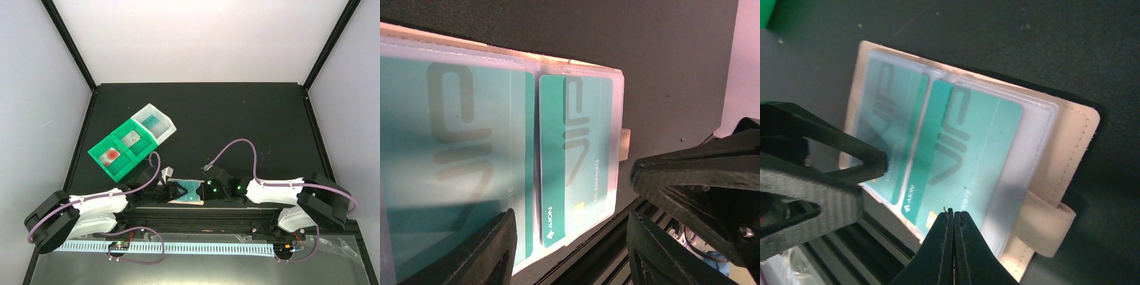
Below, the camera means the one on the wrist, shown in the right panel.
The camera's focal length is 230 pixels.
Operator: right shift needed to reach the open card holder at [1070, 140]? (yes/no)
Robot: yes
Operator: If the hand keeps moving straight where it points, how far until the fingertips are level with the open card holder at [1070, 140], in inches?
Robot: 0.4
